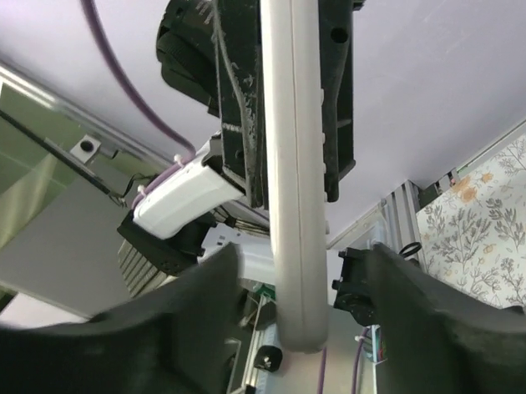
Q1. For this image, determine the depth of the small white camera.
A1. 28.7 inches

